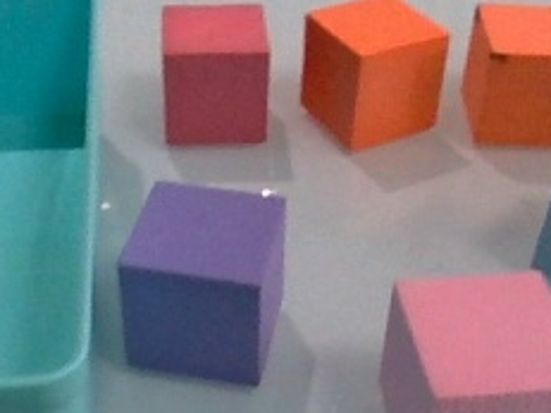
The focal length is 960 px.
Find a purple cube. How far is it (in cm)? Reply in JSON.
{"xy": [201, 261], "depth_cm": 37.4}
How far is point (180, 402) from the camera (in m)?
0.41
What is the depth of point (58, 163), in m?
0.53
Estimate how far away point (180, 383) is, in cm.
41.6
